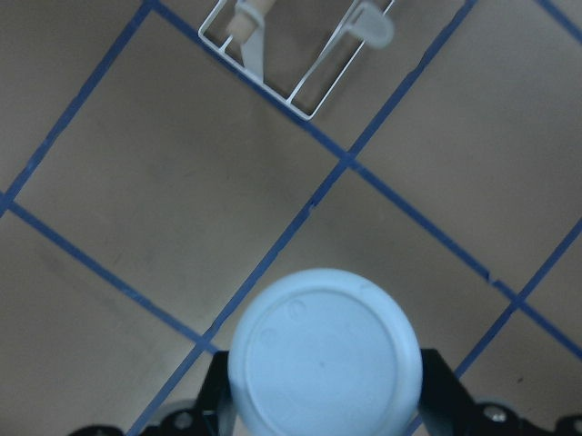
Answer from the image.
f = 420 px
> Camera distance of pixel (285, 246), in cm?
Its depth is about 43.4 centimeters.
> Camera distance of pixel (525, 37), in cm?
Its depth is about 42.0 centimeters.
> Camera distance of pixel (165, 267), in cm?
Its depth is about 43.0 centimeters.
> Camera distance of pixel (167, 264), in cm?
Its depth is about 43.0 centimeters.
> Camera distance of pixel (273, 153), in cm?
Its depth is about 42.2 centimeters.
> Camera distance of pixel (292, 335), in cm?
Its depth is about 13.5 centimeters.
